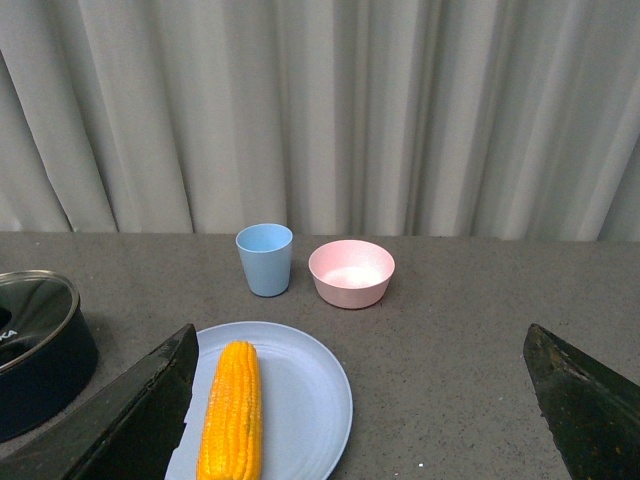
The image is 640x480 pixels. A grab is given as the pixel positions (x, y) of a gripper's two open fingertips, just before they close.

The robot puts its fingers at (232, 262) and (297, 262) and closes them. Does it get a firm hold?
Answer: Yes

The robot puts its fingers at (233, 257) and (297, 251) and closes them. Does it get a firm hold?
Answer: Yes

